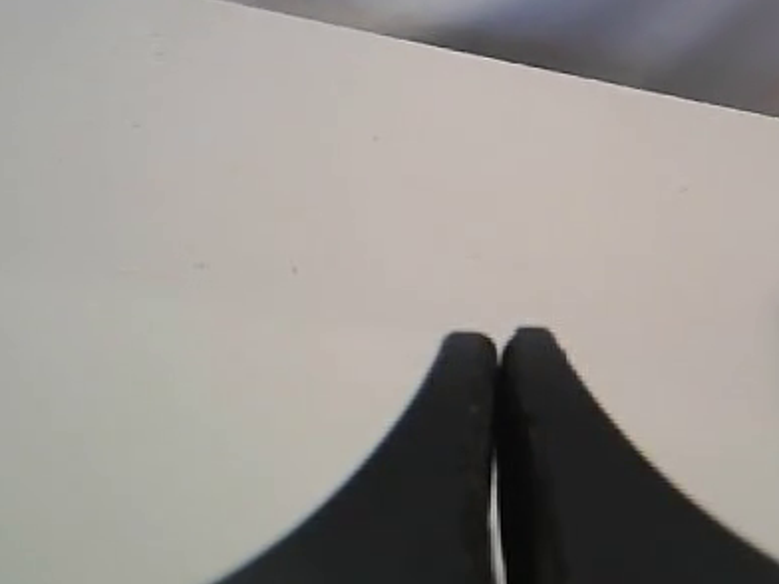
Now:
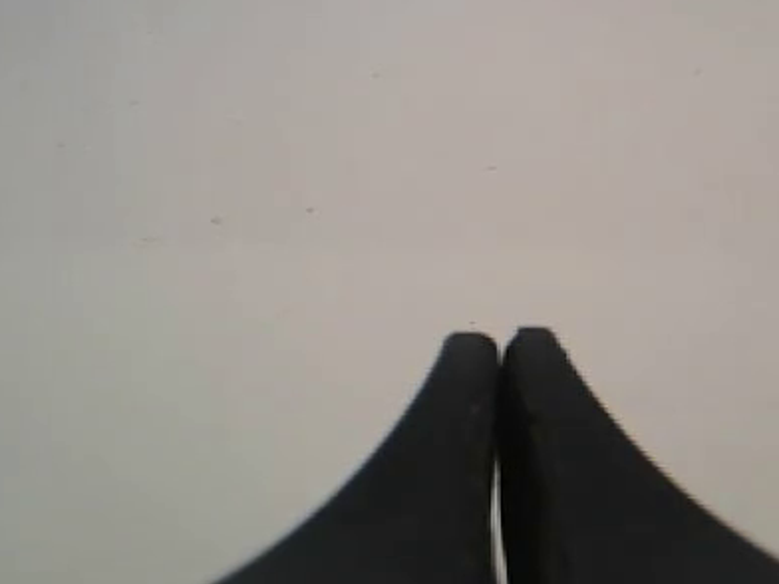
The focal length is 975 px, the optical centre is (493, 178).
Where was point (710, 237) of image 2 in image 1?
[680, 363]
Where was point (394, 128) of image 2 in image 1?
[389, 196]
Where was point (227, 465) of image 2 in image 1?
[182, 525]
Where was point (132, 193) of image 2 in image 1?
[123, 221]
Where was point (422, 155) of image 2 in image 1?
[413, 230]
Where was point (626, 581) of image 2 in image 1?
on the gripper
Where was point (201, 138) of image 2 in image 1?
[199, 174]
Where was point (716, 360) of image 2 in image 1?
hidden
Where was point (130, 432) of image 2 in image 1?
[89, 474]
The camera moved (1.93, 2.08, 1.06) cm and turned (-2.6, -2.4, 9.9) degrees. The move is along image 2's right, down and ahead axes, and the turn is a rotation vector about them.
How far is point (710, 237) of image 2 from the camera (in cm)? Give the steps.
Same point in image 1: (680, 363)
Lens distortion: small
Corrected for the turn = (680, 363) rotated by (2.6, 2.4, -9.9) degrees = (747, 281)
Disparity in y = 281 - 237 = 44 px
Pixels from centre = 281 - 178 = 103 px
Depth = (focal length * move down - pixels from centre * move ahead) / disparity = (975 * 2.08 - 103 * 1.06) / 44 = (2028 - 109.18) / 44 = 1918.82 / 44 = 43.6 cm
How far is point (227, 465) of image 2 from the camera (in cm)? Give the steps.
Same point in image 1: (182, 525)
Lens distortion: small
Corrected for the turn = (182, 525) rotated by (2.6, 2.4, -9.9) degrees = (289, 516)
Disparity in x = 289 - 227 = 62 px
Pixels from centre = 289 - 493 = -204 px
Depth = (focal length * move right - pixels from centre * move ahead) / disparity = (975 * 1.93 - (-204) * 1.06) / 62 = (1881.75 - (-216.24)) / 62 = 2097.99 / 62 = 33.8 cm
